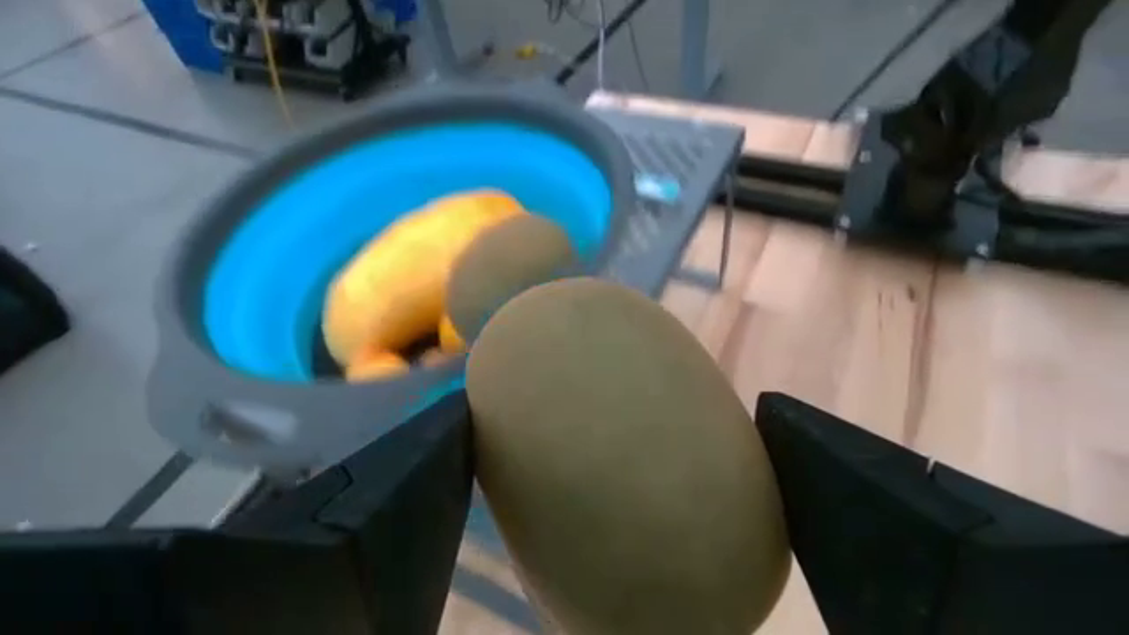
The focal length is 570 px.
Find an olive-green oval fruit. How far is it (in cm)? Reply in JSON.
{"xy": [625, 468], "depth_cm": 8.6}
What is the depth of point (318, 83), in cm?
280.0
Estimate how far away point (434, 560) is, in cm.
8.3
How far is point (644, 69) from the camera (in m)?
2.540
